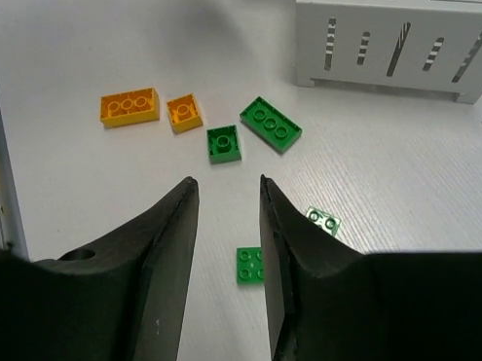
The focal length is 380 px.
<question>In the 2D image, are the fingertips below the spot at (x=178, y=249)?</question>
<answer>No.</answer>
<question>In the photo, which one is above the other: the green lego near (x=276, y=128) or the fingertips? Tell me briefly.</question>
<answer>The green lego near (x=276, y=128) appears above the fingertips in the photo.</answer>
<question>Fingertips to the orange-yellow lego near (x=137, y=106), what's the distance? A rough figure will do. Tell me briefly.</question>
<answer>The straight-line distance between the gripper tips and the orange-yellow lego near (x=137, y=106) is 31 cm.</answer>
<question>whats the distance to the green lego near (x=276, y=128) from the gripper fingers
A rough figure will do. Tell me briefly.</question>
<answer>The straight-line distance between the gripper tips and the green lego near (x=276, y=128) is 26 cm.</answer>
